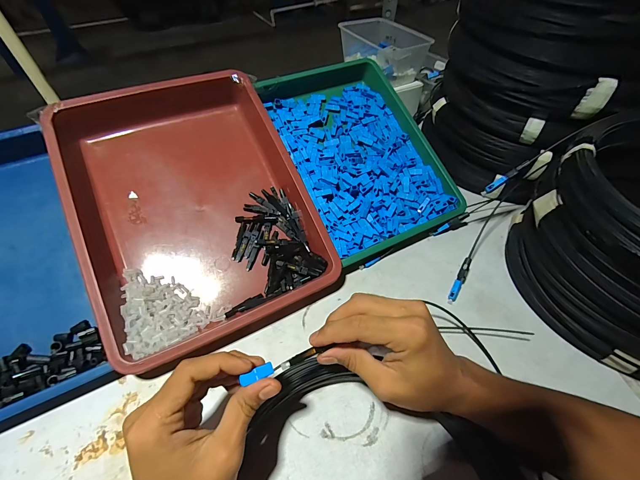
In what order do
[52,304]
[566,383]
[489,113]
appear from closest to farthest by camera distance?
[566,383] < [52,304] < [489,113]

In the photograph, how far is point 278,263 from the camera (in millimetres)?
385

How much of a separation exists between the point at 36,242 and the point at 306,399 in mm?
375

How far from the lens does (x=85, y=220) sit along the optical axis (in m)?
0.340

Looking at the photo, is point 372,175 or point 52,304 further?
point 372,175

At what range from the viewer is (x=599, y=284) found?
271mm

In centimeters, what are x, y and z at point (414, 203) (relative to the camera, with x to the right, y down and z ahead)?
(14.3, -5.5, 44.5)

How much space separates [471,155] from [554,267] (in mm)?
229

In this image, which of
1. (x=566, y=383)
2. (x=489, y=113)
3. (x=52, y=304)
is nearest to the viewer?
(x=566, y=383)

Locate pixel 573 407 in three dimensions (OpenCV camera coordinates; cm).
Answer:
(20.7, 13.6, 24.2)

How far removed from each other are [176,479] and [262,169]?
365 millimetres

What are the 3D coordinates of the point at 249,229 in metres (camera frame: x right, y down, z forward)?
(-0.097, -0.015, 0.407)

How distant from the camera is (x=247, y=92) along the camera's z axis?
43.5cm

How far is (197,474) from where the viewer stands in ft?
0.608

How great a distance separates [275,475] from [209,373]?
145mm

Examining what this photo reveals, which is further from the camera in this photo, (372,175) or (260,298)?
(372,175)

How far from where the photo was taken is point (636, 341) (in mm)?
277

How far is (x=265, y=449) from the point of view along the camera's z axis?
281 millimetres

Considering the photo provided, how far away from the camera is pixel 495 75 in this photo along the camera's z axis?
0.382 metres

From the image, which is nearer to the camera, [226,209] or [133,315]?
[133,315]

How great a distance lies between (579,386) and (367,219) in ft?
0.980

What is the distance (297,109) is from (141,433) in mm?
460

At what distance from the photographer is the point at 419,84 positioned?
0.592 metres
